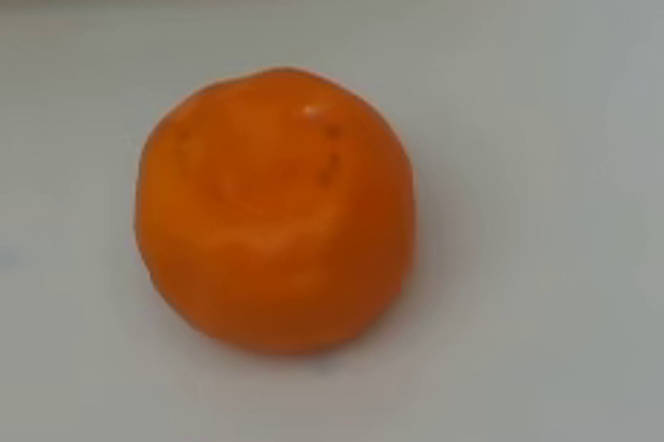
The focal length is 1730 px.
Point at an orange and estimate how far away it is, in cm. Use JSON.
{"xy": [275, 212], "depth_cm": 41.6}
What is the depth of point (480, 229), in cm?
46.2
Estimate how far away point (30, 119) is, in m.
0.515
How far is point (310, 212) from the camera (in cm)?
41.6
